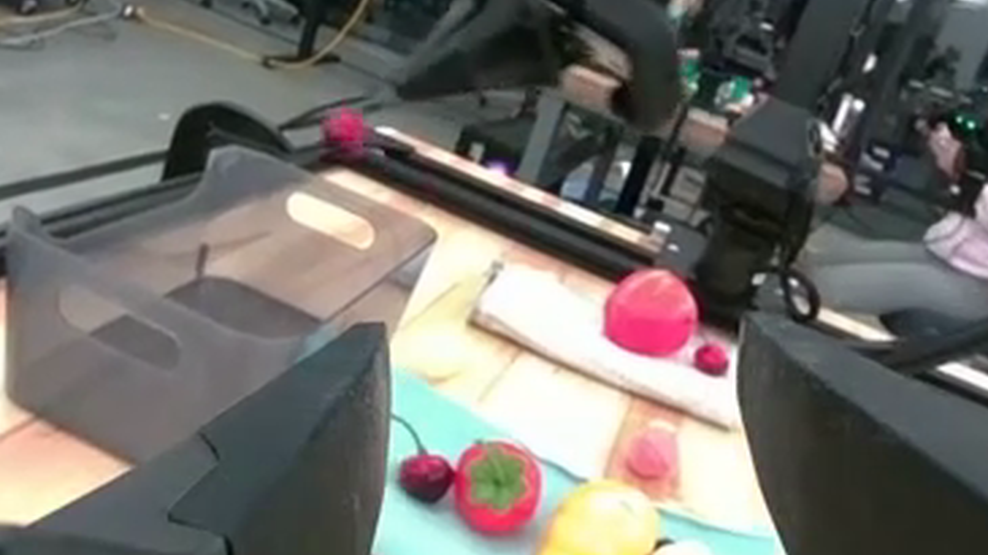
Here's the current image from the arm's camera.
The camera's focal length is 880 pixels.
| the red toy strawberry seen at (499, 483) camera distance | 37.5 cm |
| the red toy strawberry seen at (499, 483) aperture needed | 3.6 cm |
